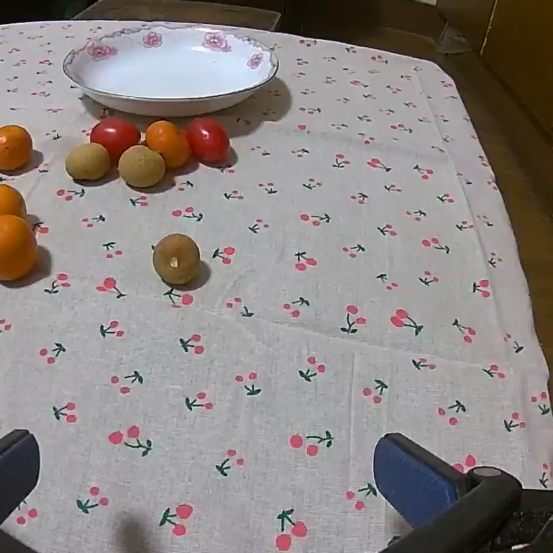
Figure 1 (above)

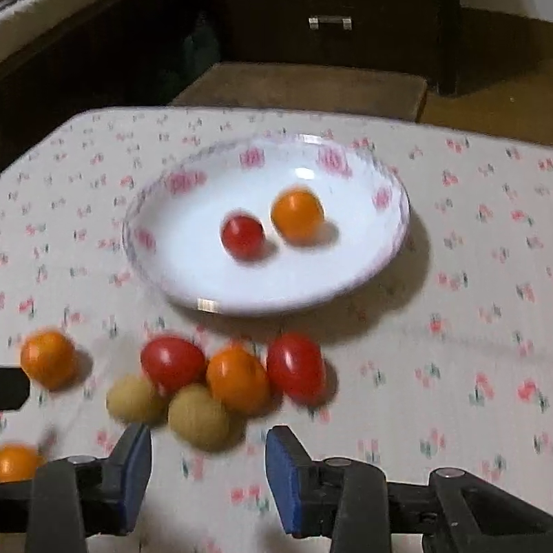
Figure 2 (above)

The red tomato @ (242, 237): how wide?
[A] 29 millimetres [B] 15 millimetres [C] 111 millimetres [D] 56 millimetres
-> A
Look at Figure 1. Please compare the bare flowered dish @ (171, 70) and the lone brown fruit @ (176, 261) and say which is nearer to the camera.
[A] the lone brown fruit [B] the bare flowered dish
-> A
